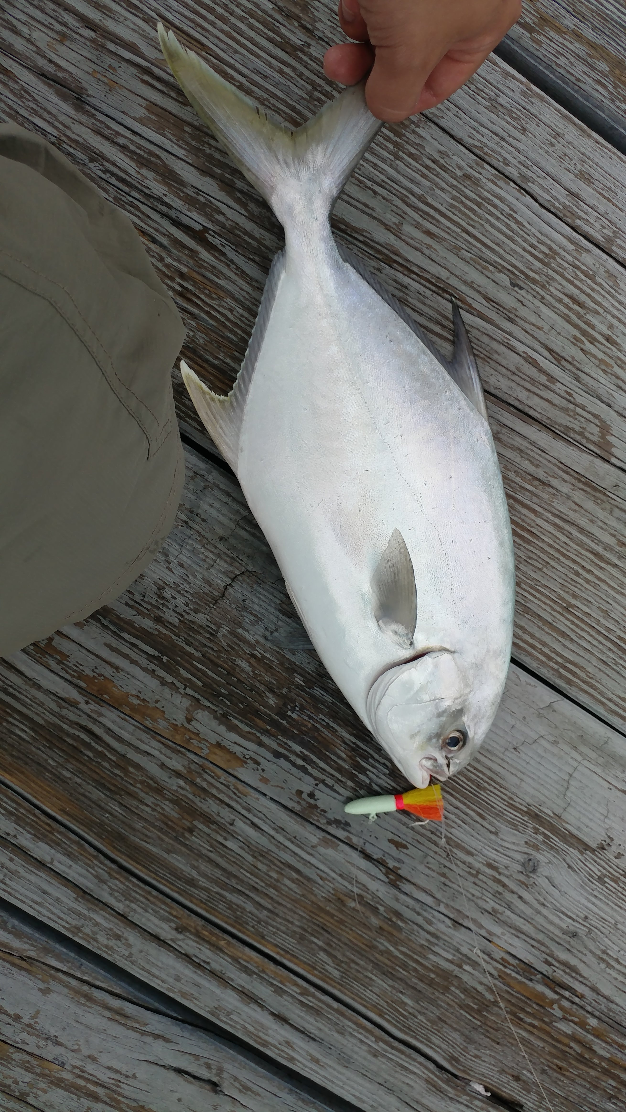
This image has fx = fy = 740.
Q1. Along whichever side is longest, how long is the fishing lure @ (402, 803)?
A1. approx. 5.7 cm

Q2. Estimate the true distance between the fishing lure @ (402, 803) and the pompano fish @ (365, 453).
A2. approx. 20.1 cm

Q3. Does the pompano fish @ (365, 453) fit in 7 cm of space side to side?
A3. no

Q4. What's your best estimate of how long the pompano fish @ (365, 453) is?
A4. approx. 42.2 cm

